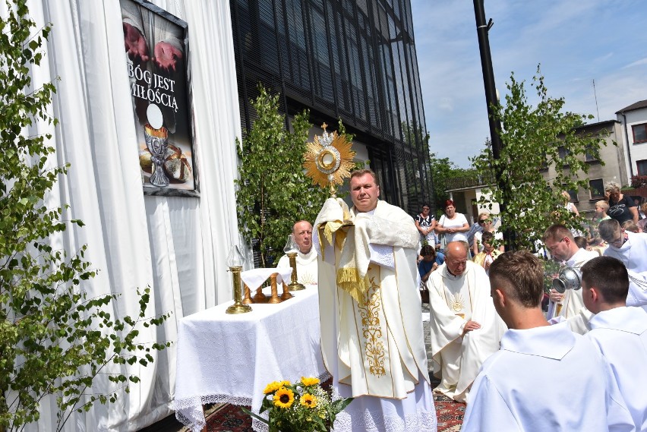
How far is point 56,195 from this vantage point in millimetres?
4383

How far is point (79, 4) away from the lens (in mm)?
4996

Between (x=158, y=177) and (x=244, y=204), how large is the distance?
4.90 feet

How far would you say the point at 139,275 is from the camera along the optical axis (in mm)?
5211

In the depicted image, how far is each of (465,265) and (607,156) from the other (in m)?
44.8

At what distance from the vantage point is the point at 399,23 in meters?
20.3

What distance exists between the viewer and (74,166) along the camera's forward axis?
4.66m

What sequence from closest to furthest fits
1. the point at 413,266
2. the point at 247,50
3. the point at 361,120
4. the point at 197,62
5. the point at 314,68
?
the point at 413,266, the point at 197,62, the point at 247,50, the point at 314,68, the point at 361,120

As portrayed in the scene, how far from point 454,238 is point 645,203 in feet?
10.9

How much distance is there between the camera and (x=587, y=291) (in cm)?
263

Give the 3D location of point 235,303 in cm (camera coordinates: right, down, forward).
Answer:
(-71, 71, 451)

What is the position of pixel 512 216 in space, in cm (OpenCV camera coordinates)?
(221, 0, 649)

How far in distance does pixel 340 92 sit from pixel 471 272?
27.2 ft

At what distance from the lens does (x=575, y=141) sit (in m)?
6.36

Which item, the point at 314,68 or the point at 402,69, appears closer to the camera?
the point at 314,68

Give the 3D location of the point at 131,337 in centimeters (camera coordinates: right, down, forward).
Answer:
(-110, 69, 319)

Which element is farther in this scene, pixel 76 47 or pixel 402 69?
pixel 402 69

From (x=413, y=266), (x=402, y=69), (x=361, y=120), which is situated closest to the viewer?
(x=413, y=266)

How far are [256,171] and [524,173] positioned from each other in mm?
3274

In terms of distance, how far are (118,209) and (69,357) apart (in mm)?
2363

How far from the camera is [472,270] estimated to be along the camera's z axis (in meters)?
5.82

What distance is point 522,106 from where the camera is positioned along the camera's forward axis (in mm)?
6465

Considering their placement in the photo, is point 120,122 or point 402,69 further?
point 402,69
